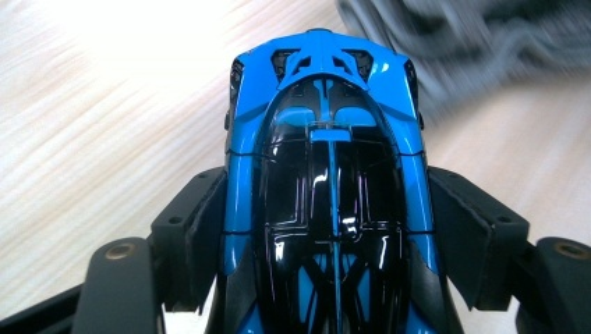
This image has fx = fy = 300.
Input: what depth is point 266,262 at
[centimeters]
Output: ~7.3 cm
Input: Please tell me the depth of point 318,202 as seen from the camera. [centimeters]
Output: ~7.7 cm
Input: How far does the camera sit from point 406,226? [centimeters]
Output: ~7.9 cm
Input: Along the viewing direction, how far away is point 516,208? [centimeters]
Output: ~16.3 cm
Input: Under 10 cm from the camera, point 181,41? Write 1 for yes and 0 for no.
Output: 0
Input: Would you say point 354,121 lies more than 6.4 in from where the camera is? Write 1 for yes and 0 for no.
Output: 0
